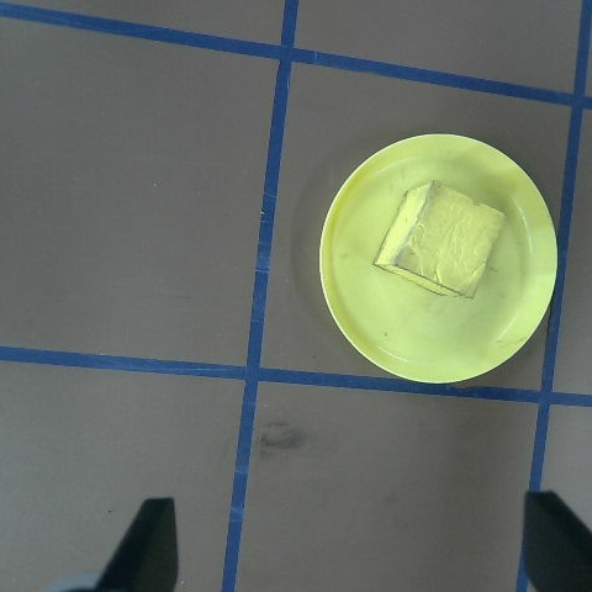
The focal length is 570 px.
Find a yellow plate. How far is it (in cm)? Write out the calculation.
Location: (424, 336)
Opposite edges: (438, 135), (438, 381)
Apparent size = 381 - 135 = 246 px
Real size ≈ 18.4 cm
Depth = focal length × real size / apparent size = 570 × 18.4 / 246 = 42.6 cm
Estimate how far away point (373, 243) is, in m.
0.43
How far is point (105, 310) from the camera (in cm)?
40.7
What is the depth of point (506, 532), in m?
0.46
